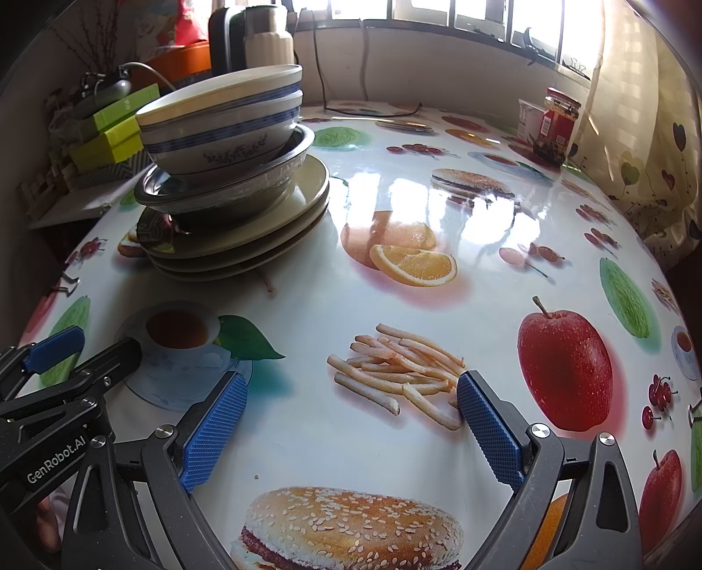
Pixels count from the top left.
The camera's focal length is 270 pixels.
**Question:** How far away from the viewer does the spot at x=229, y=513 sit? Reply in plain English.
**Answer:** The estimated depth of the spot at x=229, y=513 from the camera is 0.077 m.

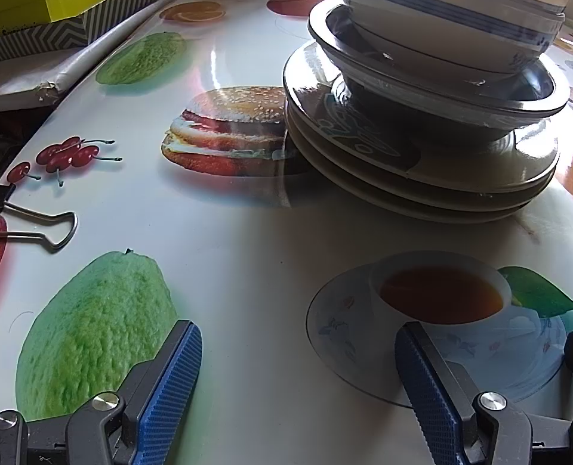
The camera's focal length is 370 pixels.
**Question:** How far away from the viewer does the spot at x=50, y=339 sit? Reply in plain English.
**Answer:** The estimated depth of the spot at x=50, y=339 from the camera is 0.123 m.

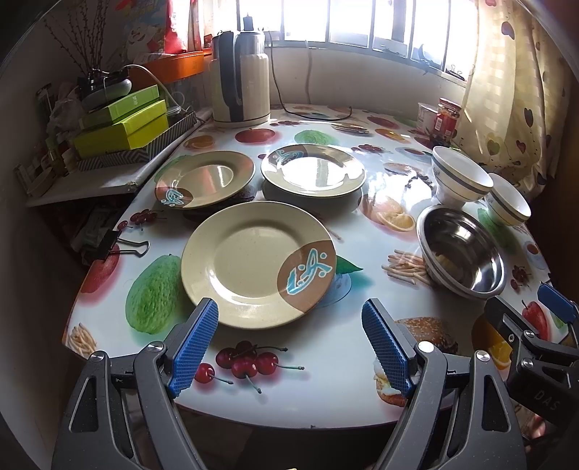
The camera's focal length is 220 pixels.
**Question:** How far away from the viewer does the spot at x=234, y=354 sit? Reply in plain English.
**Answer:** The estimated depth of the spot at x=234, y=354 from the camera is 0.157 m.

